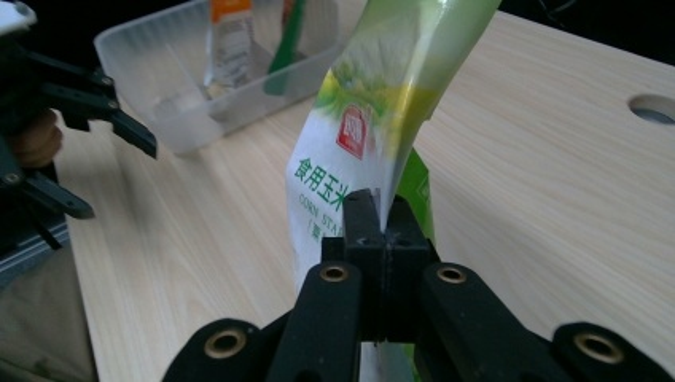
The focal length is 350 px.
(1) Is the separation between the green-and-white starch bag located at (x=374, y=104) and the camera under 4 cm? Answer yes or no.
Solution: No
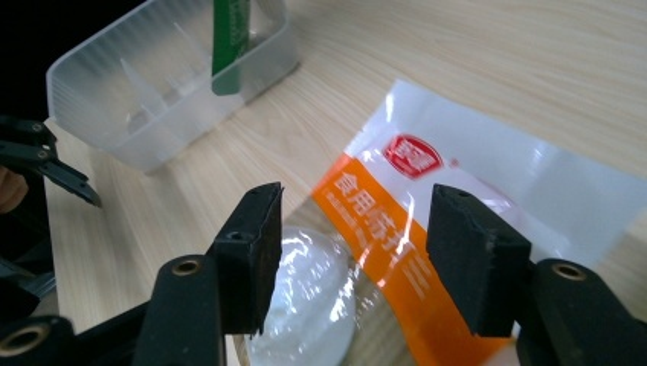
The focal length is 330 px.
(2) Is the separation between the pouch located at (x=475, y=153) and the camera under 10 cm? Answer yes or no.
Solution: No
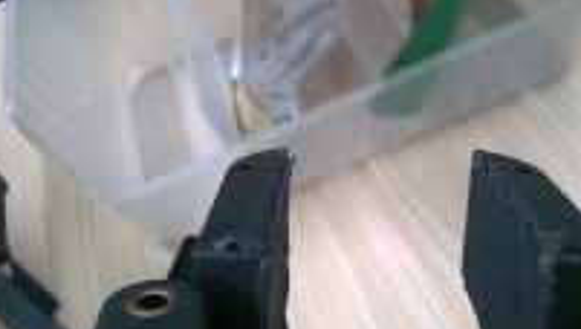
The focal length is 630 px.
(3) Is the separation between pixel (x=169, y=197) and the camera under 50 cm? Answer yes or no.
Solution: Yes
